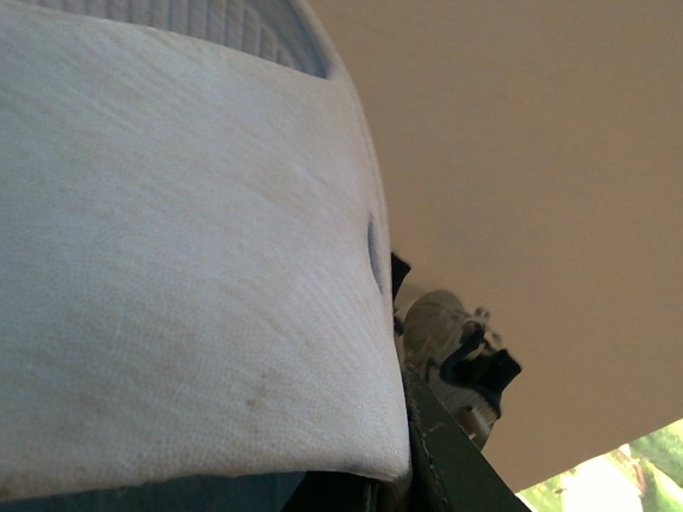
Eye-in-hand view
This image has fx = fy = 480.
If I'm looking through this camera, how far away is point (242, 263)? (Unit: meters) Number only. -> 0.064
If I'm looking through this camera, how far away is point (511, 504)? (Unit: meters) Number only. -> 0.062
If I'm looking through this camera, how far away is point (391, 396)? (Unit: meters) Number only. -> 0.074
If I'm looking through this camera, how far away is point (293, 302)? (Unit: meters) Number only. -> 0.066
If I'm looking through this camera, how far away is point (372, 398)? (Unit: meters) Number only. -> 0.070
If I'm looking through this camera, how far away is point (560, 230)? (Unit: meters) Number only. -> 0.396
